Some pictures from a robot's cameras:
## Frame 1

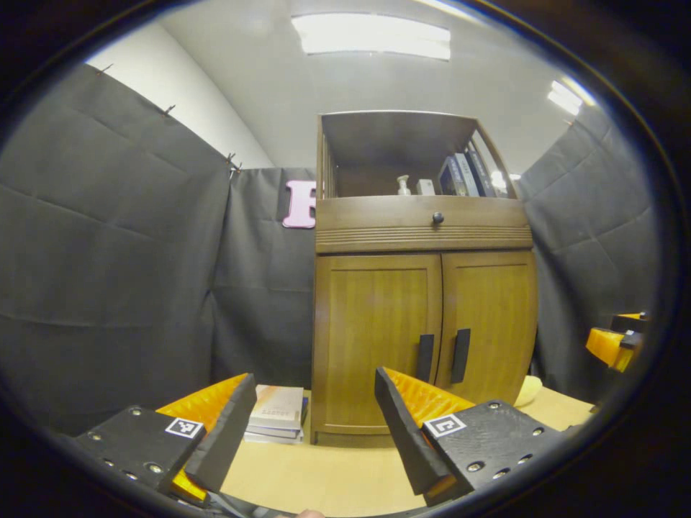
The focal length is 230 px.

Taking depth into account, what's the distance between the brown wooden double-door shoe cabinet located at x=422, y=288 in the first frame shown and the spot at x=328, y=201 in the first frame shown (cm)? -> About 33.4 centimetres apart.
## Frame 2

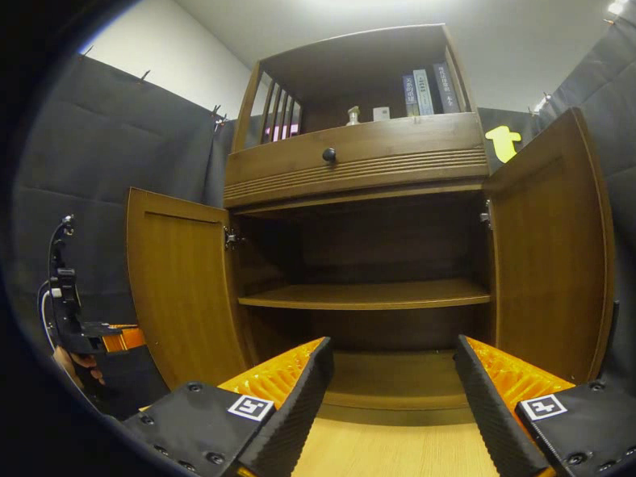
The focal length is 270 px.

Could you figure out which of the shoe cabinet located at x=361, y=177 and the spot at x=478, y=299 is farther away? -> My answer is the shoe cabinet located at x=361, y=177.
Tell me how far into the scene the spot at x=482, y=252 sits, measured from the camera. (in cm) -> Roughly 43.2 centimetres.
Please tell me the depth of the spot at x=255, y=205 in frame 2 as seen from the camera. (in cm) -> Approximately 54.4 centimetres.
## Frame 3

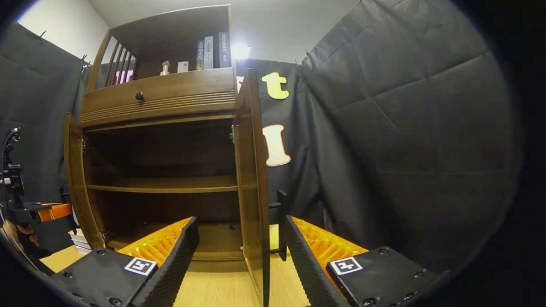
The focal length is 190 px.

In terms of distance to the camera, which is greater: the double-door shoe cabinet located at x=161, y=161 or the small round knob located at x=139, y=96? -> The more distant is the double-door shoe cabinet.
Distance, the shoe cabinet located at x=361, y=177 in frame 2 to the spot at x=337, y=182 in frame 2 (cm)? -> 4.6 centimetres
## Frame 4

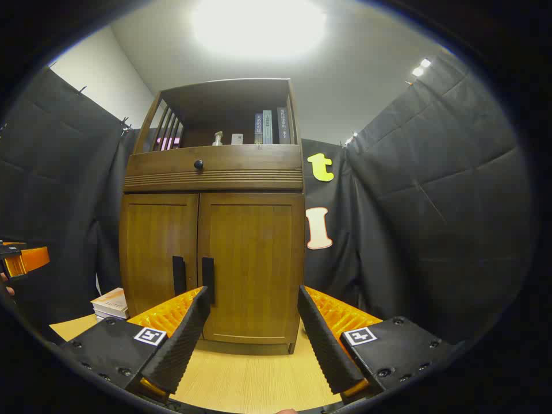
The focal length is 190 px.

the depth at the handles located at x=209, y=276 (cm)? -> Roughly 40.3 centimetres.
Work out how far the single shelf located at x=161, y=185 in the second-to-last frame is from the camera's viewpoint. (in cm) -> Looks like 47.5 centimetres.
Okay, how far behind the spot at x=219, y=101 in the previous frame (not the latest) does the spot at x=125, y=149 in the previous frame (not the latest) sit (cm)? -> By about 18.7 centimetres.
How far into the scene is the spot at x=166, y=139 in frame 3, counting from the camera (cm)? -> It's roughly 74.9 centimetres from the lens.
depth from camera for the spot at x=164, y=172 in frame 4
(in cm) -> Around 45.9 centimetres.
